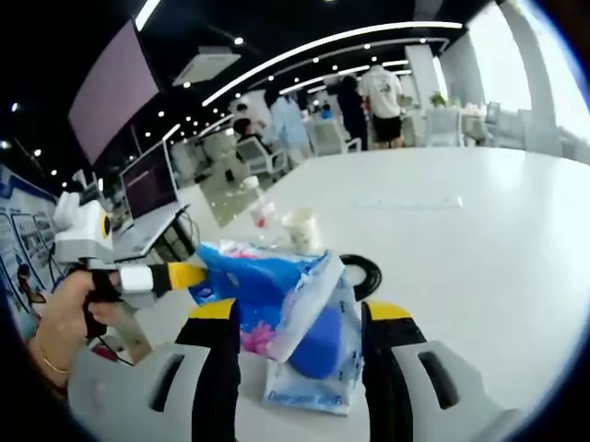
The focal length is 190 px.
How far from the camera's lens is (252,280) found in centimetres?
14.6

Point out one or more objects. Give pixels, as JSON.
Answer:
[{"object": "big white table", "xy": [479, 239]}]

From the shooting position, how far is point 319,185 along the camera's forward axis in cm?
74.1

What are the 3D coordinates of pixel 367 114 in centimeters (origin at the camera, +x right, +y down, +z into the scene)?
(91.1, -137.0, 223.6)

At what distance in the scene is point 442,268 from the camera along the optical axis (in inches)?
10.14

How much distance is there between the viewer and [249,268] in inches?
5.86

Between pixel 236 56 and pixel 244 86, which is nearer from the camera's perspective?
pixel 236 56

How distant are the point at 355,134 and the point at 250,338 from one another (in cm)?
279.7

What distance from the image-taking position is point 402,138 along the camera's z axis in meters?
2.241

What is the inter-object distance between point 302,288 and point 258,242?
0.416 metres

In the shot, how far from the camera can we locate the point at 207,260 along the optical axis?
17.4 cm

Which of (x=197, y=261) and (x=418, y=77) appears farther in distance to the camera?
(x=418, y=77)

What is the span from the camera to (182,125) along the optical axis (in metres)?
4.117

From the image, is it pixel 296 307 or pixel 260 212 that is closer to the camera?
pixel 296 307

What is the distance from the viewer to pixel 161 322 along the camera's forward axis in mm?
322

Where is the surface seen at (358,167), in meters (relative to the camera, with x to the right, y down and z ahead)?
(0.256, -0.218, 0.800)

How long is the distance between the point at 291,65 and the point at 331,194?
16.803 ft

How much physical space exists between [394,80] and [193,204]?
276.1cm
